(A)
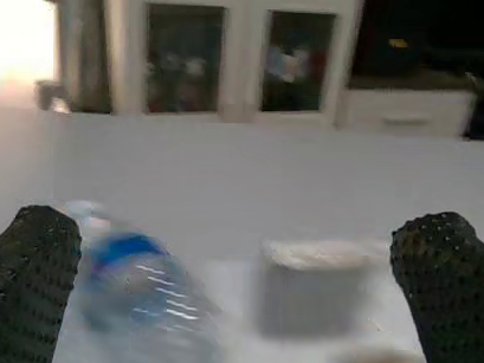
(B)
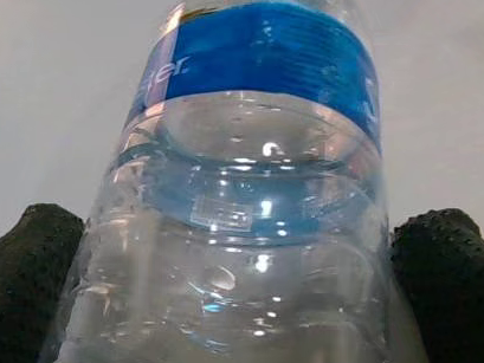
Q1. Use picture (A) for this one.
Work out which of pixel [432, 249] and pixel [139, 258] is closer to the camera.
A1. pixel [432, 249]

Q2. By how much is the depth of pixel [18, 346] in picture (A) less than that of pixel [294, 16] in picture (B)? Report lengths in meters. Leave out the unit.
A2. 0.028

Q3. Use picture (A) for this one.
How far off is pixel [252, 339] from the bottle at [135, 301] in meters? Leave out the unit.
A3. 0.074

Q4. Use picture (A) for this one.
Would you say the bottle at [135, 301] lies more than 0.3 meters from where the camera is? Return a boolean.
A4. False

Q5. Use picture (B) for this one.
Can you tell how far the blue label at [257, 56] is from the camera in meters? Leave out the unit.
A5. 0.088

